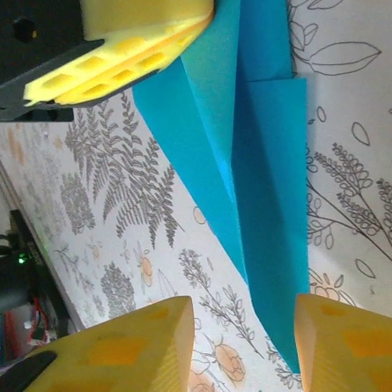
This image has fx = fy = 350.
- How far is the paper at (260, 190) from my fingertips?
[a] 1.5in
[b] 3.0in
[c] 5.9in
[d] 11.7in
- a
